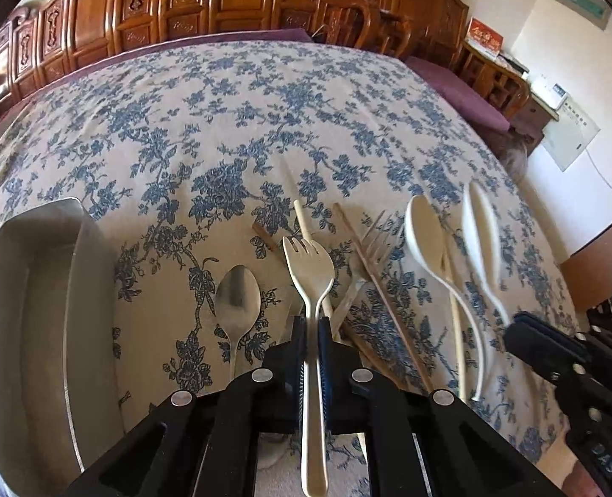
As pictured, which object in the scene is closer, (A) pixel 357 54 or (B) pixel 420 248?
(B) pixel 420 248

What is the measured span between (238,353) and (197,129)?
226mm

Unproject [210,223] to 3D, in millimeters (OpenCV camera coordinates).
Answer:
(-73, -19, 187)

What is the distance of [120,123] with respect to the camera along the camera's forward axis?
23.8 centimetres

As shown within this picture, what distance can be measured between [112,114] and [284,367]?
14.97 inches

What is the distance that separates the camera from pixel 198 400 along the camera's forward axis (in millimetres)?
67

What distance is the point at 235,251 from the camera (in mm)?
180

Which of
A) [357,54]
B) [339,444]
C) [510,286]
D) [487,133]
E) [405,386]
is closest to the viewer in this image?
[339,444]

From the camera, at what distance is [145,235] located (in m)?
0.17

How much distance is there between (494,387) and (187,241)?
27.5 centimetres

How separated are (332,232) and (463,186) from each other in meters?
0.20

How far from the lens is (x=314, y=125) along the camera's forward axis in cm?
27.2

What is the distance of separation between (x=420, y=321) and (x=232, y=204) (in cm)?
17.0

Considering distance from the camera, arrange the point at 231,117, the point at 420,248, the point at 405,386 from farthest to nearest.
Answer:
the point at 231,117
the point at 420,248
the point at 405,386

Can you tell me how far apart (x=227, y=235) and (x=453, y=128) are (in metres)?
0.40

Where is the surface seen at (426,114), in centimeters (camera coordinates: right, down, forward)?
(19.4, -22.1, 35.3)

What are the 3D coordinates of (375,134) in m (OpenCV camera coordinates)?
(0.082, -0.139, 0.285)

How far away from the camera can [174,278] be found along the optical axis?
16.2 centimetres

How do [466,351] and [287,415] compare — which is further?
[466,351]

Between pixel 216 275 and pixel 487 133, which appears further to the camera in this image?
pixel 487 133

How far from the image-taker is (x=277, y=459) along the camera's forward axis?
11.6 cm

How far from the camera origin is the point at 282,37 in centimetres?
76.4

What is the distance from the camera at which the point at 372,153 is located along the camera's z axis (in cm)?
26.4
